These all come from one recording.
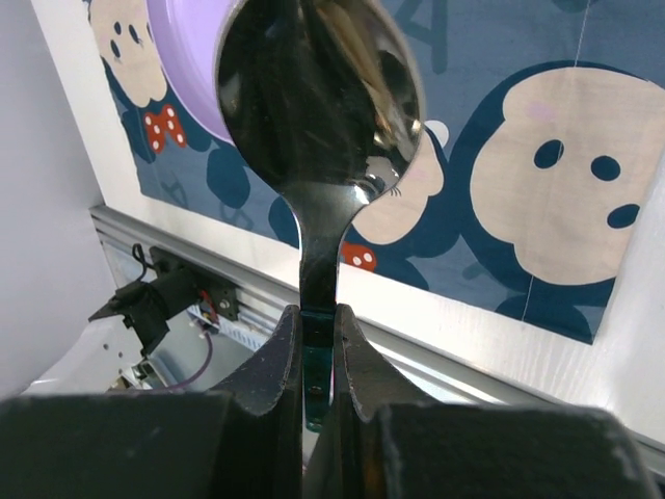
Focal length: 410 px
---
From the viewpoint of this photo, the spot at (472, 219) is thirty centimetres away.
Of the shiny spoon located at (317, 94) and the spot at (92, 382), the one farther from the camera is the spot at (92, 382).
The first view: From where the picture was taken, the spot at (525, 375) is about thirty-four centimetres away.
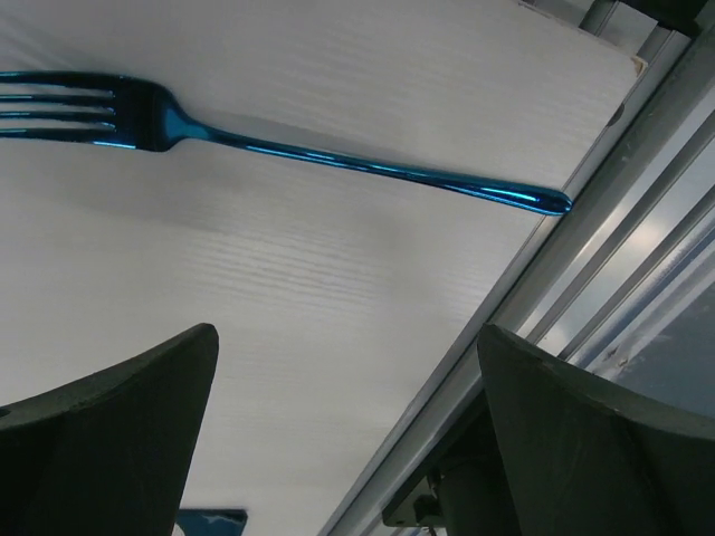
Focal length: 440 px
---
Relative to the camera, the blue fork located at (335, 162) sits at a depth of seventeen centimetres.
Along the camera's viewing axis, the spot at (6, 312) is nineteen centimetres out.
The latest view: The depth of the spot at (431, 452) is thirty-one centimetres.
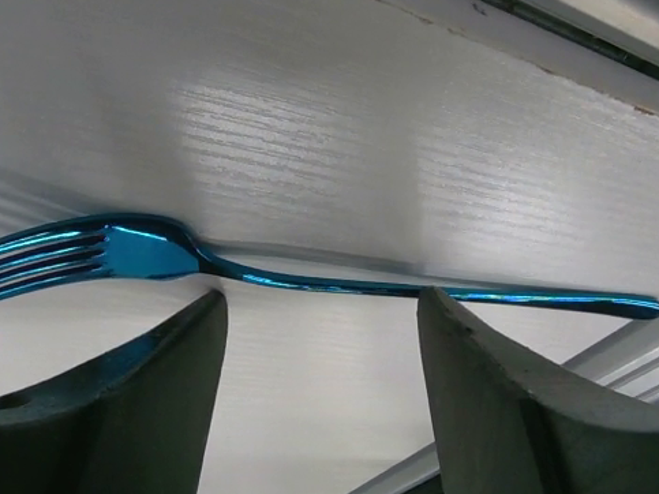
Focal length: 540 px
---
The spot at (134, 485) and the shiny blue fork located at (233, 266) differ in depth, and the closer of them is the spot at (134, 485).
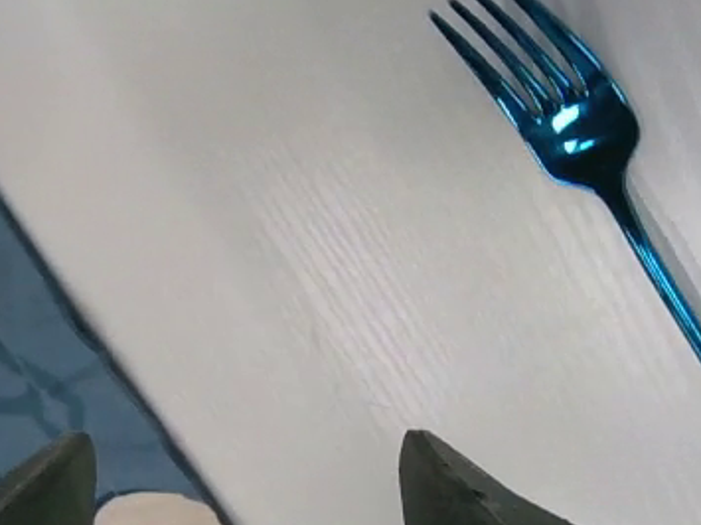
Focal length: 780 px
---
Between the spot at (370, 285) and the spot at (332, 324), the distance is two centimetres.
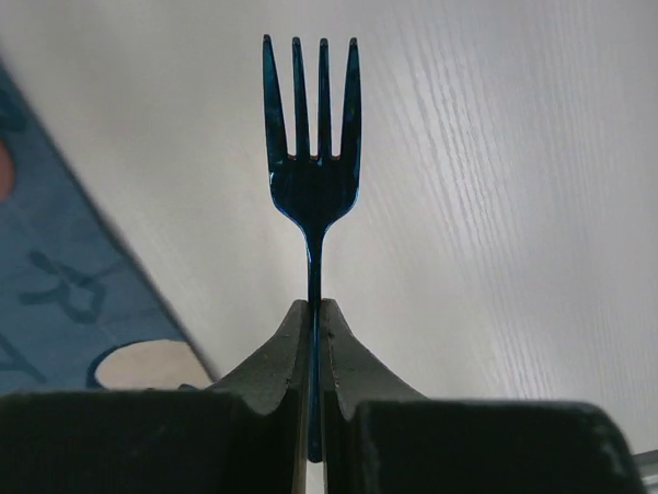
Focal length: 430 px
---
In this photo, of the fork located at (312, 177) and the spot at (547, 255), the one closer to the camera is the fork located at (312, 177).
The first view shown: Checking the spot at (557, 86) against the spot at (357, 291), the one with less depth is the spot at (557, 86).
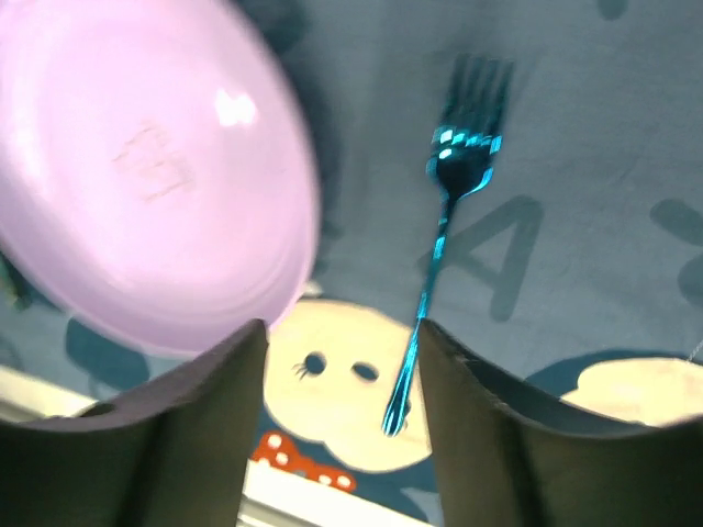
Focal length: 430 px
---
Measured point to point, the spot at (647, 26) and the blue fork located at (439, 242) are ten centimetres apart.
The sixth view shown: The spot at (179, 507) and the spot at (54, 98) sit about twenty-two centimetres from each other.
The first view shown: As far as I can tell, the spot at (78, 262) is seventy-nine centimetres from the camera.
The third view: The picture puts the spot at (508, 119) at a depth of eleven centimetres.
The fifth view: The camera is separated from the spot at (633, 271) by twenty-nine centimetres.
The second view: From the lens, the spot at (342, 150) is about seventeen centimetres away.
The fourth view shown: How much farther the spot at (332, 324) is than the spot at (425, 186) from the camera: three centimetres.
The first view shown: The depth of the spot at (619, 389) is thirty centimetres.
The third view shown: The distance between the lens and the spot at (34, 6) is eight centimetres.
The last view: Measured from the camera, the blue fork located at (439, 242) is nineteen centimetres away.
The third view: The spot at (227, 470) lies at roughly twenty-seven centimetres from the camera.
